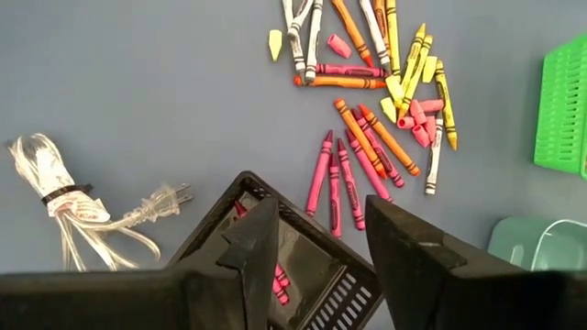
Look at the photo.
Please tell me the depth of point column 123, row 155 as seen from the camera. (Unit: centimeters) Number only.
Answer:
24.9
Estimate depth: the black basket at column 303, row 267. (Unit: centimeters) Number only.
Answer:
28.2
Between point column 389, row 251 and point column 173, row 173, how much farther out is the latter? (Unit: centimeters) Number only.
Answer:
17.4
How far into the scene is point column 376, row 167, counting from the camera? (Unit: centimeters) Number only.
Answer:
29.3
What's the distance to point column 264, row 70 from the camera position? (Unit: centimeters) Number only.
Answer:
27.2
